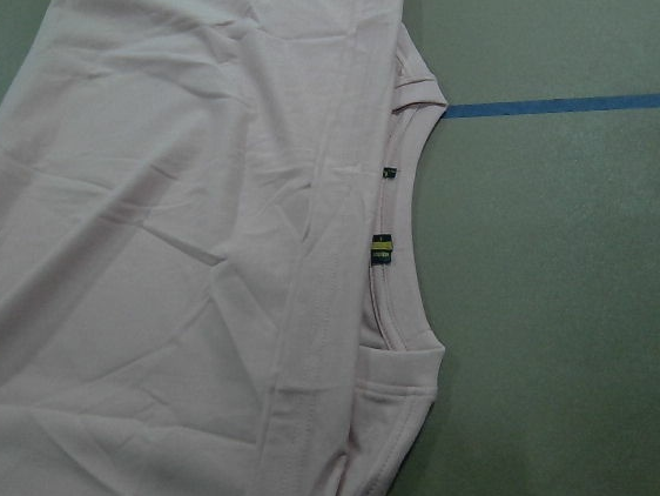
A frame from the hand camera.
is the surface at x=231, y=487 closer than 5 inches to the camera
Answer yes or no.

No

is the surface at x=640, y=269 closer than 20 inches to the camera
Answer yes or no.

Yes

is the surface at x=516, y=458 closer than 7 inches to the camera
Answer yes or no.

No

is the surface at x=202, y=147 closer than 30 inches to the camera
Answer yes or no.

Yes

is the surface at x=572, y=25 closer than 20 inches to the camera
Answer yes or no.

Yes

